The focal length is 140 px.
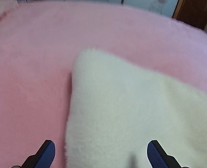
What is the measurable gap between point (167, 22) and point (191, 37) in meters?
0.20

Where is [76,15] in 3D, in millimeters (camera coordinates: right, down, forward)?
(-113, -307, 549)

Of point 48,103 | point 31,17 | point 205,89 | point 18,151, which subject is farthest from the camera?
point 31,17

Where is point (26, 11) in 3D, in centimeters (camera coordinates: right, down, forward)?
(-41.4, -42.3, 60.0)

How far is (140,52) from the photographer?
37.8 cm

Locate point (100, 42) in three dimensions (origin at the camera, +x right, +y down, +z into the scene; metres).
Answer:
(-0.007, -0.120, 0.380)

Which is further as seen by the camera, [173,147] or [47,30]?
[47,30]

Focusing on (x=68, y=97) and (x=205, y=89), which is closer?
(x=68, y=97)

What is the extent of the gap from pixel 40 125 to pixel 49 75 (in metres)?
0.11

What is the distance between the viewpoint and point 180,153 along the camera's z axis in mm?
160

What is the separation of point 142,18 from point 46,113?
2.311 ft

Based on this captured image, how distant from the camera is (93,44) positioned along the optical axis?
36.6 cm

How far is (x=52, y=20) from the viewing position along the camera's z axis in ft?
1.60

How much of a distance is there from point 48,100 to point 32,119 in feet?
0.14

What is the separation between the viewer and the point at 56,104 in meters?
0.21

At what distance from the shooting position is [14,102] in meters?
0.20

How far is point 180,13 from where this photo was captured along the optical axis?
202.6 centimetres

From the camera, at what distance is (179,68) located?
0.36 metres

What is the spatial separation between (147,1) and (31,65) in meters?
1.73

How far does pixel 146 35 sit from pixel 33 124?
18.88 inches

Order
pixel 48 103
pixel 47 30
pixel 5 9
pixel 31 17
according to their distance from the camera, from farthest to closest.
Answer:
pixel 5 9
pixel 31 17
pixel 47 30
pixel 48 103

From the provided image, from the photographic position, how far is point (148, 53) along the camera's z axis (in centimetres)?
38.0

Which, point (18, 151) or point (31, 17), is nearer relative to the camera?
point (18, 151)
